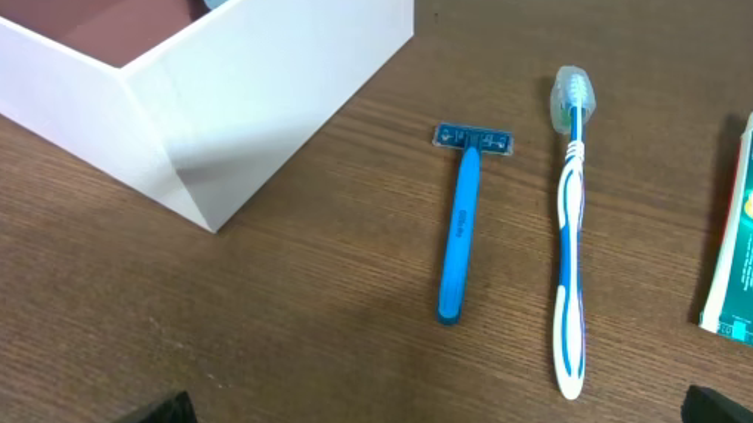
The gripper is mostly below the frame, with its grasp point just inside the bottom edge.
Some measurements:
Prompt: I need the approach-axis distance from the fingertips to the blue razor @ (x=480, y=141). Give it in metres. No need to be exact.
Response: 0.19

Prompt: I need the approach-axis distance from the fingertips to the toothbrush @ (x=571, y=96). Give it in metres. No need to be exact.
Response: 0.20

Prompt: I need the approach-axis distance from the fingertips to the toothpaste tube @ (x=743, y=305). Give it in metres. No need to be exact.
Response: 0.11

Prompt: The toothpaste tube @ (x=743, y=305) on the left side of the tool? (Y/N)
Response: N.

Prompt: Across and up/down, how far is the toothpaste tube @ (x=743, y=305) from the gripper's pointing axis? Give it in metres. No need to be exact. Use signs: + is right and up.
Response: 0.14, -0.04

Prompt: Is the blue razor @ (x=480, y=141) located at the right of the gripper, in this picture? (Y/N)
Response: Y.

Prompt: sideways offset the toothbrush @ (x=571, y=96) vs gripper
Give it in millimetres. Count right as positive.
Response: 78

